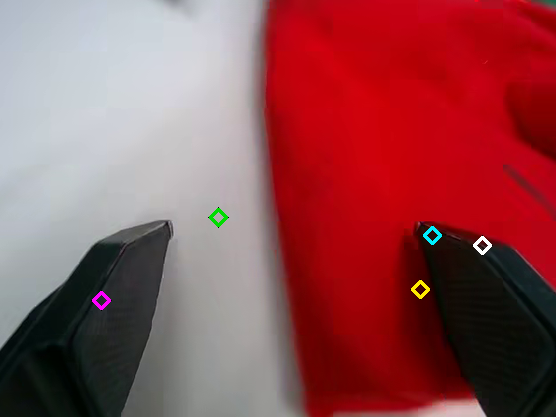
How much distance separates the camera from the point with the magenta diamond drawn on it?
6.2 centimetres
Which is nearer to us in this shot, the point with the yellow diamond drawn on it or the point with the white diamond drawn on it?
The point with the white diamond drawn on it
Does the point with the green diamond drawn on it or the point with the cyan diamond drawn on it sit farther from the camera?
The point with the green diamond drawn on it
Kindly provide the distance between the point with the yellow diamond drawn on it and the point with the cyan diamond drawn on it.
1.5 centimetres
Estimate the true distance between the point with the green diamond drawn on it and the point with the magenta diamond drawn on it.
5.3 centimetres
